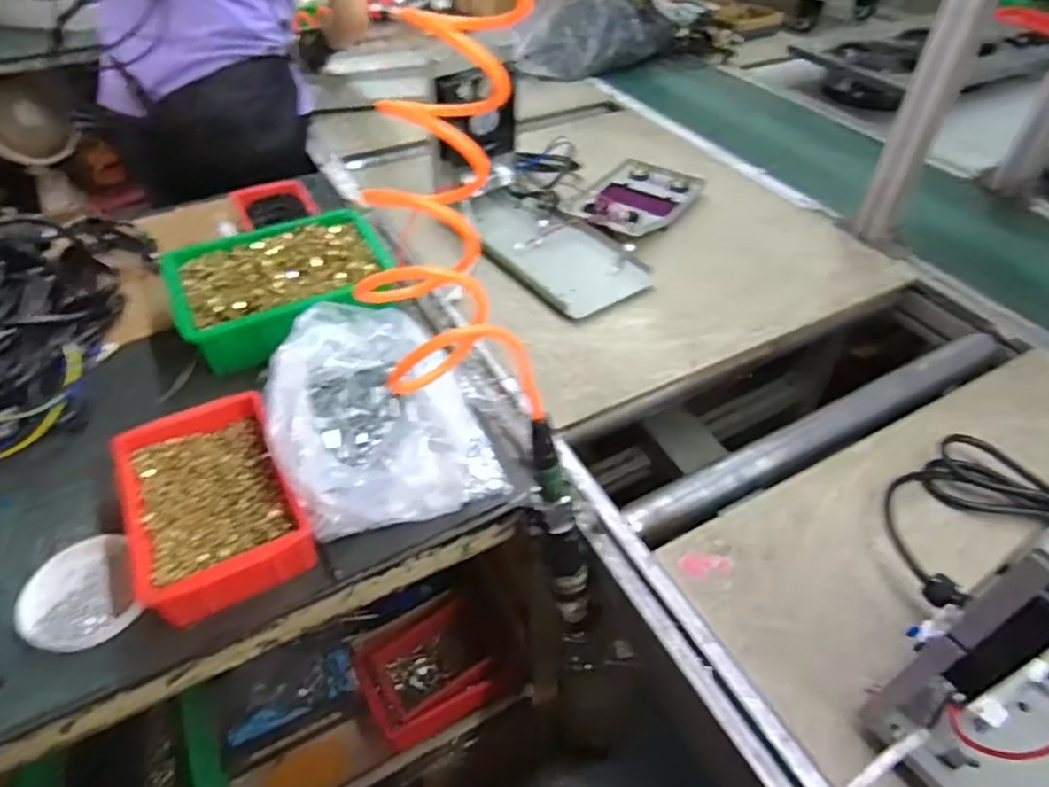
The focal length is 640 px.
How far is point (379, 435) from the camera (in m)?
0.587
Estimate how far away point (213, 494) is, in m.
0.559
